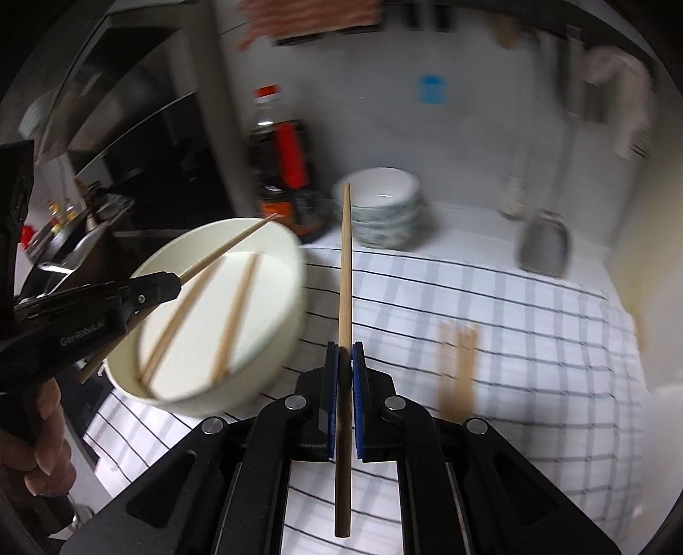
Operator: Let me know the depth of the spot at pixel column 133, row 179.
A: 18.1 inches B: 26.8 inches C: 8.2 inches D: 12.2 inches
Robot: A
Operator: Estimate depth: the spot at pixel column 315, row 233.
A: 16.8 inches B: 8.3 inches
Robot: A
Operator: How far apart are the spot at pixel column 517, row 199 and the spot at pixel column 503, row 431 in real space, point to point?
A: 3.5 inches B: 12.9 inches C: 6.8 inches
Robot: B
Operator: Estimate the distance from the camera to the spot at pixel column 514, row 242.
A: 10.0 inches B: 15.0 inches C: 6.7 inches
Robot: B
